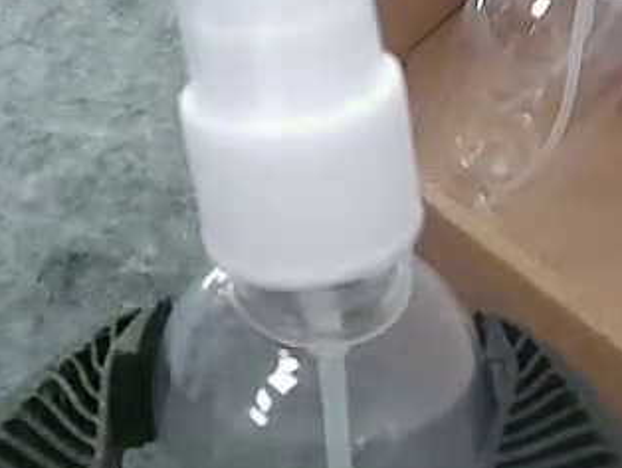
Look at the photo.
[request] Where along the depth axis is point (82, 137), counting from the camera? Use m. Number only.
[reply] 0.299
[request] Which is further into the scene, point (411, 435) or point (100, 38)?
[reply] point (100, 38)
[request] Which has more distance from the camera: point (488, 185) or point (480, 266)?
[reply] point (488, 185)
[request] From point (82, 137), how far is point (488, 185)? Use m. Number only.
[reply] 0.138
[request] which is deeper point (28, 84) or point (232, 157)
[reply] point (28, 84)
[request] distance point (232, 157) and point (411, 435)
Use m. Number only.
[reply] 0.040
